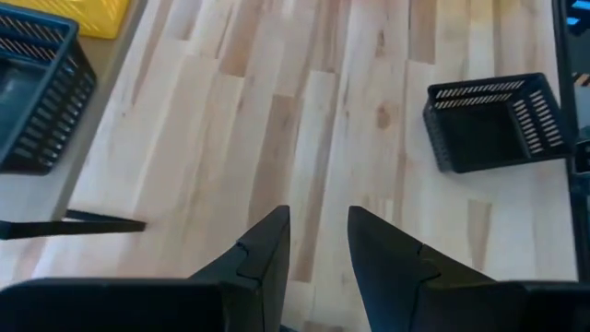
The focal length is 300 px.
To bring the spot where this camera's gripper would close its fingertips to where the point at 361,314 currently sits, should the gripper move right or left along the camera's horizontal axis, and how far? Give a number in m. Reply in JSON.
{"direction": "right", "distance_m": 0.063}

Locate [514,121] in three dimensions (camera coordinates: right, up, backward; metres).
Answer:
(0.302, 0.066, -0.410)

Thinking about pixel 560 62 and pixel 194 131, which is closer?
pixel 194 131

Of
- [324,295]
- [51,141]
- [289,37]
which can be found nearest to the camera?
[51,141]

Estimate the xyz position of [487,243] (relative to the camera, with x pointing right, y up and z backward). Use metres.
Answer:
(0.235, -0.093, -0.366)

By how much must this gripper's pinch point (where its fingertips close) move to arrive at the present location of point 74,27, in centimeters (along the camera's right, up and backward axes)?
(-16.0, 11.4, -8.8)

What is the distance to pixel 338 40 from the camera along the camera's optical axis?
0.44m

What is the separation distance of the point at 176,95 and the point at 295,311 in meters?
0.31

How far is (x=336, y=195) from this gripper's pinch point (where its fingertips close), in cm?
26.8

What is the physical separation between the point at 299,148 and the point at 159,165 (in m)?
0.18

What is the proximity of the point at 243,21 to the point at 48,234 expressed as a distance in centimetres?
36.4

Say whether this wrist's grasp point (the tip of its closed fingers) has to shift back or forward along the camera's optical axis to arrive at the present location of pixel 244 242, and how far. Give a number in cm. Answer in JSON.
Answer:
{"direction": "back", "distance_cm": 3.5}

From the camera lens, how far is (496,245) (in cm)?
36.5

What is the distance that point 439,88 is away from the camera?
1.196 feet

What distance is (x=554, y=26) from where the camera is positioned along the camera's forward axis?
1.522 feet

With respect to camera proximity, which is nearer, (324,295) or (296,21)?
(324,295)

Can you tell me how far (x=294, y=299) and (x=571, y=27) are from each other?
583 mm

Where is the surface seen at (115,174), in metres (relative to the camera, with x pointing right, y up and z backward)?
(-0.225, -0.007, -0.368)

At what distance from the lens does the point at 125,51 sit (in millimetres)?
266

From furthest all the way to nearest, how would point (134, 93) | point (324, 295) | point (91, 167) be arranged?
point (134, 93) > point (91, 167) > point (324, 295)

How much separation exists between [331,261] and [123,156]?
0.29 metres

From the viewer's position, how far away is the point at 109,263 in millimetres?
339

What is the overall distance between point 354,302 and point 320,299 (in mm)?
39

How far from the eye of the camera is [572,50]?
0.45 metres

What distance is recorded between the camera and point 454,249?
1.188ft

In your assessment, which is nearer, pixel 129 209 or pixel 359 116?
pixel 129 209

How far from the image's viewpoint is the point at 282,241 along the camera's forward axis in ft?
0.26
